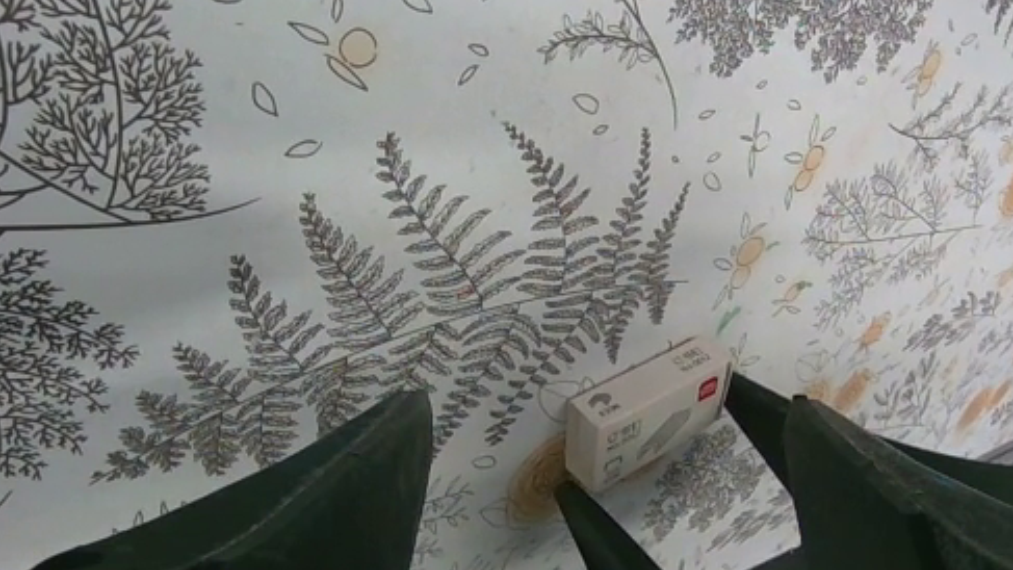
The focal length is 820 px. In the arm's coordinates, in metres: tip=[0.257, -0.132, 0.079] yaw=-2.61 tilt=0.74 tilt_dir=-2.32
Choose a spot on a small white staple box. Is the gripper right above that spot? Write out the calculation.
Small white staple box: at (629, 421)
Where the gripper would land: (428, 260)
Gap right in the picture ≈ 0.048 m
Gap up in the picture ≈ -0.074 m
Picture right, in the arm's axes = (cos(yaw), sin(yaw)) = (cos(-2.61), sin(-2.61)) = (-0.862, -0.507)
Picture up, in the arm's axes = (-sin(yaw), cos(yaw)) = (0.507, -0.862)
Move = gap right × picture right + gap up × picture up = 0.048 × (-0.862, -0.507) + (-0.074) × (0.507, -0.862) = (-0.079, 0.039) m
Target = tip + move = (0.257, -0.132) + (-0.079, 0.039) = (0.178, -0.093) m
Length of the move = √((-0.079)² + 0.039²) = 0.088 m
Lined up (within 0.02 m)? 0.088 ≥ 0.02, so no
